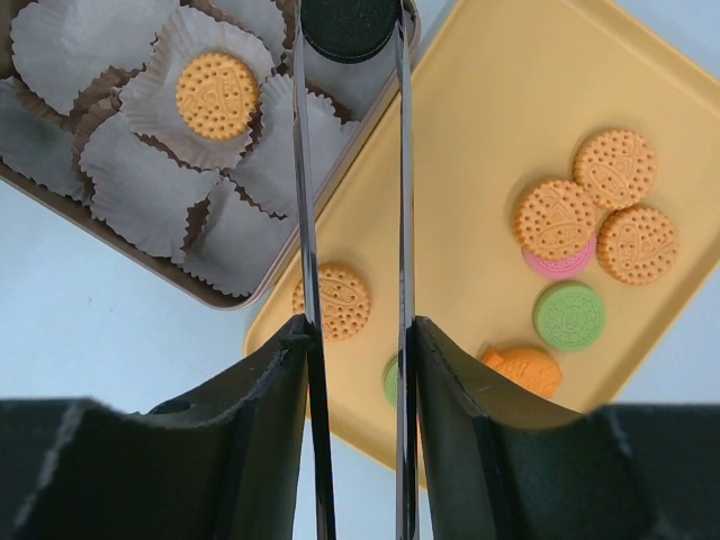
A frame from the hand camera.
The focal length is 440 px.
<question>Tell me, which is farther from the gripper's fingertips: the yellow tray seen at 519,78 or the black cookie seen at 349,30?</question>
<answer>the yellow tray</answer>
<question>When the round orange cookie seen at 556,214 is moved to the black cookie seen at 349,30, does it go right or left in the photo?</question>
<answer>left</answer>
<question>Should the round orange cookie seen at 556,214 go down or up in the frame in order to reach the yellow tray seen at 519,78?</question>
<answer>up</answer>
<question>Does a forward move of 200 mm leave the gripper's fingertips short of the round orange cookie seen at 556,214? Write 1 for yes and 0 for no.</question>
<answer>0</answer>
